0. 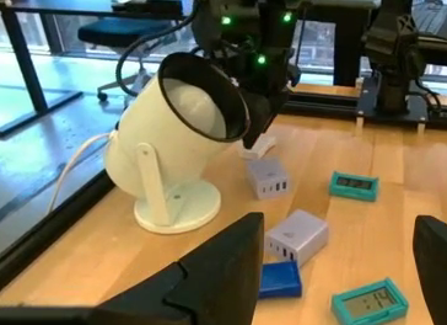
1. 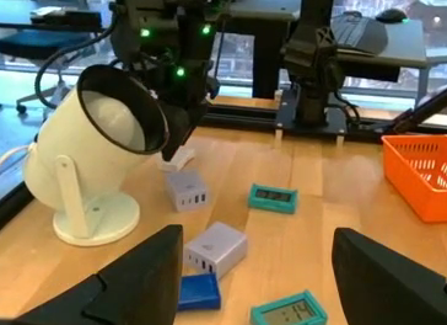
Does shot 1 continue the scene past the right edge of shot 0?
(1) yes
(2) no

1

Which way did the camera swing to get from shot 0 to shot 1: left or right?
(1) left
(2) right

2

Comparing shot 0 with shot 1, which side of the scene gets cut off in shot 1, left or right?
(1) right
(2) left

2

